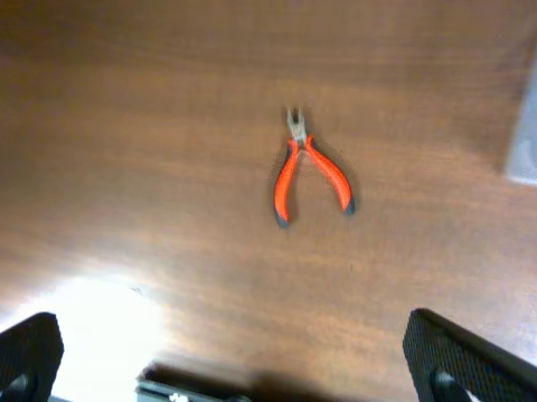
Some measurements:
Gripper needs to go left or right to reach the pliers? Right, judging by the image.
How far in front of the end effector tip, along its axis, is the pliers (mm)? About 255 millimetres along the axis.
